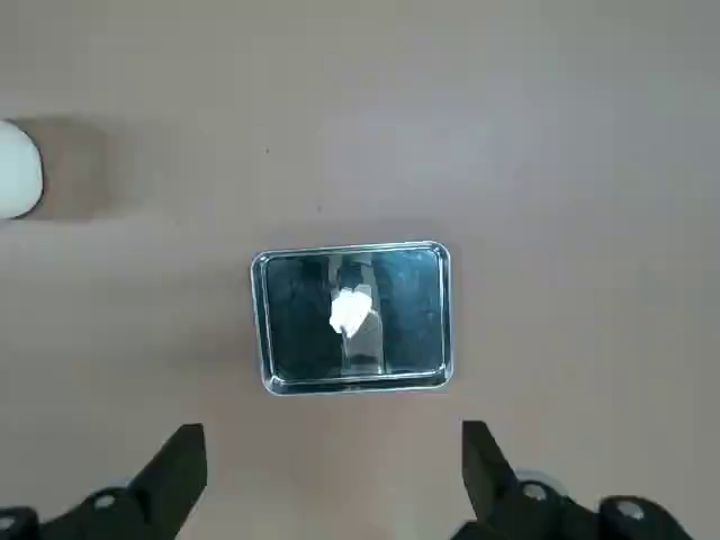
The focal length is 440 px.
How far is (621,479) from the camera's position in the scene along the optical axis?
0.637 meters

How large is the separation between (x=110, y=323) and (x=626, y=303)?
718 mm

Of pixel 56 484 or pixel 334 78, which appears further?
pixel 56 484

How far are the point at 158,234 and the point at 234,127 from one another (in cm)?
17.8

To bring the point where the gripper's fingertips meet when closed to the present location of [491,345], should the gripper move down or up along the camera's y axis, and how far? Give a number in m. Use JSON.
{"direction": "down", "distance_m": 0.049}

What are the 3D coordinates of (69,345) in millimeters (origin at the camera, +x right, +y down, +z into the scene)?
(-417, 106, 617)

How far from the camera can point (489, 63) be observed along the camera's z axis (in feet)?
1.792

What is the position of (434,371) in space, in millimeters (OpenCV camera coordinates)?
(103, 140, 612)

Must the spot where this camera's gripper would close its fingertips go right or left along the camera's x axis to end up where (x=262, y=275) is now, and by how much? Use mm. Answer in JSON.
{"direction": "left", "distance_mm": 125}

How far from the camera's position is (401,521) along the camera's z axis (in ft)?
2.147

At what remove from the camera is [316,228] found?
585mm

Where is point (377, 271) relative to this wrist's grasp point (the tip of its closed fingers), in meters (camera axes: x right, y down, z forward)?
(0.030, -0.055, 0.434)

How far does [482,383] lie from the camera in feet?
2.022

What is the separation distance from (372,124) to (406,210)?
12.0cm

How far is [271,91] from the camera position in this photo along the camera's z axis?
55.6 centimetres

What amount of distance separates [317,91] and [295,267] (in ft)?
0.753

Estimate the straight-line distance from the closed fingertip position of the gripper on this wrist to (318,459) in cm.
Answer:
53.6

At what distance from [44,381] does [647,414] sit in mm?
871

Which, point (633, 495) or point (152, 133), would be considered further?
point (633, 495)

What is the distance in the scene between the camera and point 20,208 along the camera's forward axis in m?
0.556

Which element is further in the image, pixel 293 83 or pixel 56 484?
pixel 56 484

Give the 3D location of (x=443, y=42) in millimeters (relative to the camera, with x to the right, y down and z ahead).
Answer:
(103, -288, 543)

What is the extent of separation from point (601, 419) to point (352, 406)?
0.358 m

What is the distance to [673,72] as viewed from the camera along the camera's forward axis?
1.786 feet

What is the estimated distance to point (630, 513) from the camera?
0.087 m
